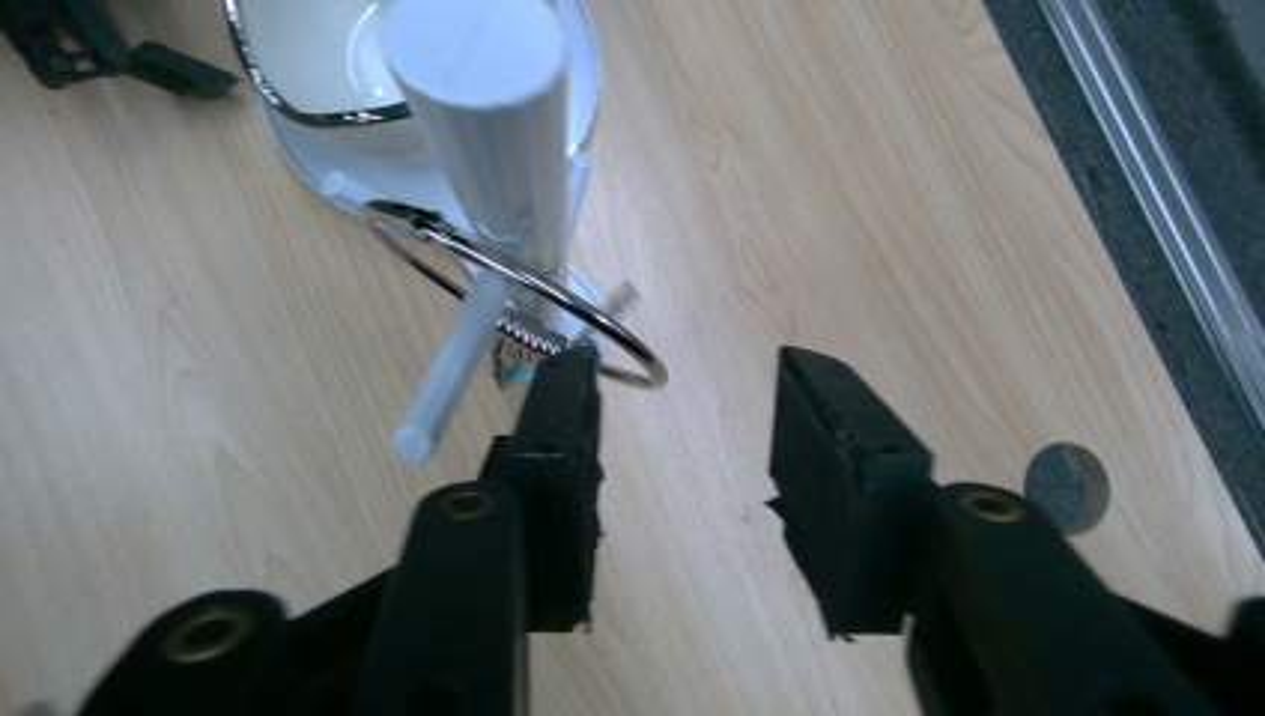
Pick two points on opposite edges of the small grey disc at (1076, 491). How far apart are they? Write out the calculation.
Real size ≈ 5.0 cm
Endpoints: (1038, 453), (1103, 518)
Size in the image = √((1103 - 1038)² + (518 - 453)²) = 92 px
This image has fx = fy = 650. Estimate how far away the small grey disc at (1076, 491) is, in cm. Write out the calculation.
Depth = focal length · real size / size in the image = 650 · 5.0 / 92 = 35.3 cm
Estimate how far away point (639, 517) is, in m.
0.322
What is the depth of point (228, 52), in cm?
32.3
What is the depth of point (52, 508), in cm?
29.5
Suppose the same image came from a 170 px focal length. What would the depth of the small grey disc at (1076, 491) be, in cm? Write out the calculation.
Depth = focal length · real size / size in the image = 170 · 5.0 / 92 = 9.2 cm
